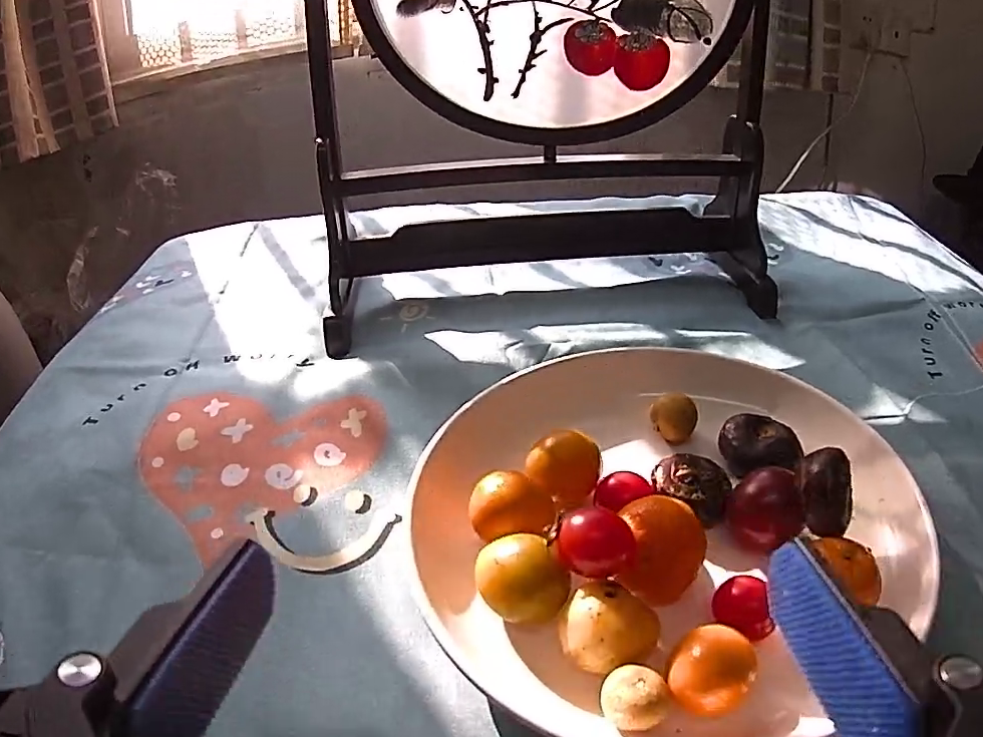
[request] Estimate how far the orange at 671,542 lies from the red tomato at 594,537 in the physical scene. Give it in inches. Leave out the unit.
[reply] 1.5
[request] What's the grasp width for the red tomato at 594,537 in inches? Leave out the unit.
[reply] 1.2
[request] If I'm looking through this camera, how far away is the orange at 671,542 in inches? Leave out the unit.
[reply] 9.5
